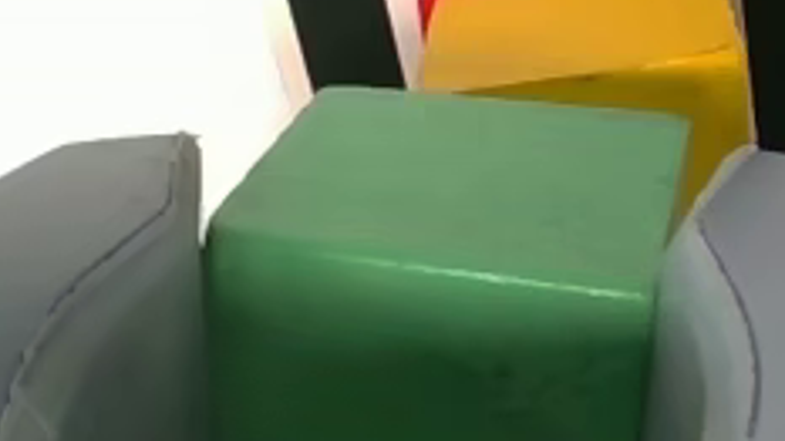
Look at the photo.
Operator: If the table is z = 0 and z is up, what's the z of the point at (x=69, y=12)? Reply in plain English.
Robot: It's 0.0cm up.
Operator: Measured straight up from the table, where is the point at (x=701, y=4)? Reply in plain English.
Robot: Its height is 6.5cm.
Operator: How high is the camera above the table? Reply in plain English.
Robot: It's 23.7cm up.
